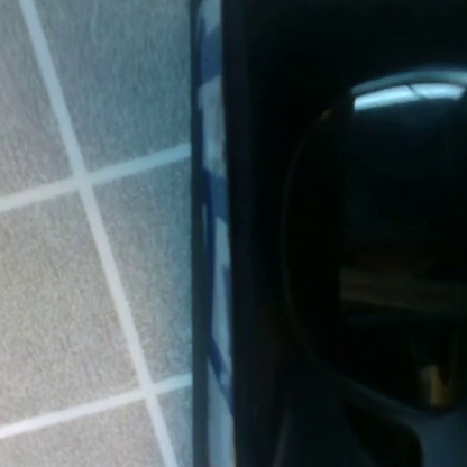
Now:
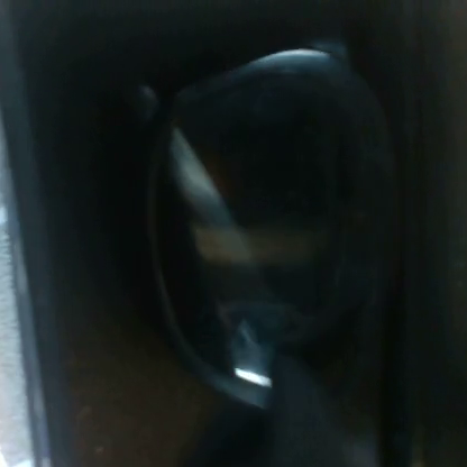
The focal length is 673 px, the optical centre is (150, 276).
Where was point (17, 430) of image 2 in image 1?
[164, 349]
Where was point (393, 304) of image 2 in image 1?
out of view
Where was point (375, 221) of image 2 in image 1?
out of view
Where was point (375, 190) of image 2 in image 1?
out of view
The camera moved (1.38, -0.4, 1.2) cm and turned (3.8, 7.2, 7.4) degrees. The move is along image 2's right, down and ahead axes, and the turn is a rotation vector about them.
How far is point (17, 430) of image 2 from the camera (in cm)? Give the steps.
Same point in image 1: (164, 349)
Lens distortion: small
Without the rotation = (164, 349) rotated by (-3.8, -7.2, -7.4) degrees = (91, 398)
Parallax in x = 91 - 17 = 74 px
Pixels from centre = 91 - 150 = -59 px
Depth = (focal length × move right - pixels from centre × move ahead) / parallax = (673 × 1.38 - (-59) × 1.2) / 74 = (928.74 - (-70.8)) / 74 = 999.54 / 74 = 13.5 cm
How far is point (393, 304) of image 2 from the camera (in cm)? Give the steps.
Same point in image 1: out of view, so can't triangulate
Estimated depth ≈ 13.3 cm
